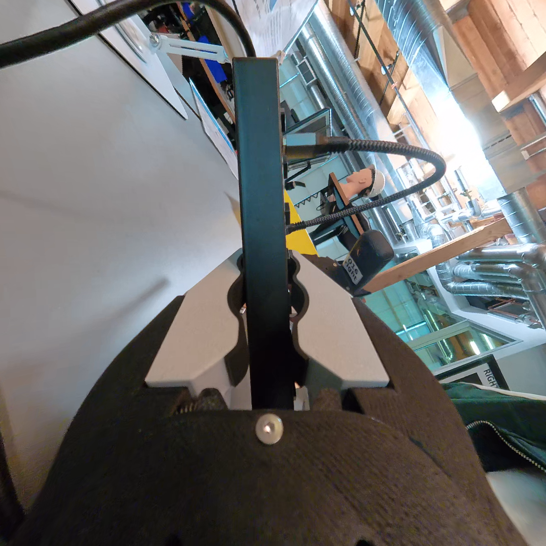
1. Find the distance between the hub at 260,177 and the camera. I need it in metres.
0.101
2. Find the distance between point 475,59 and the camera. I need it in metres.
2.620
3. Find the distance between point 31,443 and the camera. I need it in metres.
0.071
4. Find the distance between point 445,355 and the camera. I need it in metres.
4.404
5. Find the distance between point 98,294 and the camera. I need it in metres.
0.113
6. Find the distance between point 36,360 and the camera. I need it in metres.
0.081
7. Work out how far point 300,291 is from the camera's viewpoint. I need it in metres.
0.101
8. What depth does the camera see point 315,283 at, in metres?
0.102
